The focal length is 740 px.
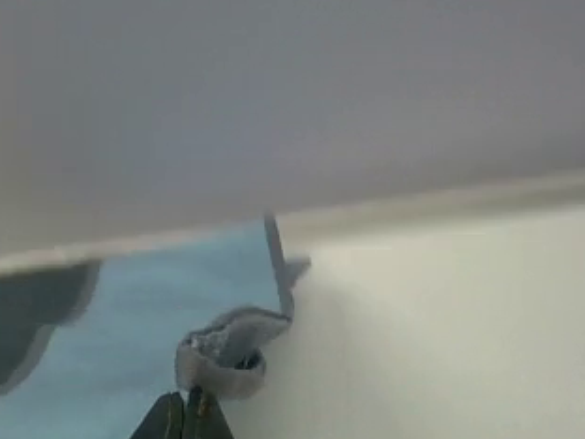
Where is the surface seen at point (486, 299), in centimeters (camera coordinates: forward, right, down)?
(53.2, 13.5, 5.7)

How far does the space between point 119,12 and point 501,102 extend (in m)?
0.261

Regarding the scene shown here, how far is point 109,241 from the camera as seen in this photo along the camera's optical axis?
0.598 meters

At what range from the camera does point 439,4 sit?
0.460 m

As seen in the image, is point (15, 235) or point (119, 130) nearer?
point (119, 130)

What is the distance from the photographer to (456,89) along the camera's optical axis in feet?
1.687

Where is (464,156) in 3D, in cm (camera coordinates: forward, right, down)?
(57.0, 12.4, -4.4)

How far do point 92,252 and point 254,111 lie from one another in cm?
19.4

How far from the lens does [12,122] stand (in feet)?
1.596

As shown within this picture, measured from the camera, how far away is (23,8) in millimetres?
422

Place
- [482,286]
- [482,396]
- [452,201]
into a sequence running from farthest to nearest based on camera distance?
[452,201] > [482,286] > [482,396]

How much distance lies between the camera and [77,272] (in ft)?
1.933

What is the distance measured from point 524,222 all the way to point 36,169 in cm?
35.9

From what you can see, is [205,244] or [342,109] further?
[205,244]

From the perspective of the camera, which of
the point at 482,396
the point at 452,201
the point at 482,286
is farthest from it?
the point at 452,201

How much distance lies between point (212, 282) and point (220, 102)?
14.2cm

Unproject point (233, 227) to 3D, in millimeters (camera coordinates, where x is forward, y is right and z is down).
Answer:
(600, -48, 8)

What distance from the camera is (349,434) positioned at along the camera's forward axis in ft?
1.560

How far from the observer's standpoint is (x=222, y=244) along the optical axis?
0.589m

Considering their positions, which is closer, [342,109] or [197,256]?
[342,109]

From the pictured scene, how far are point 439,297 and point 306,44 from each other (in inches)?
7.86

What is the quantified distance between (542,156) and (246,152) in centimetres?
22.1

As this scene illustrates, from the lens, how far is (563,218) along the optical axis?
571 mm
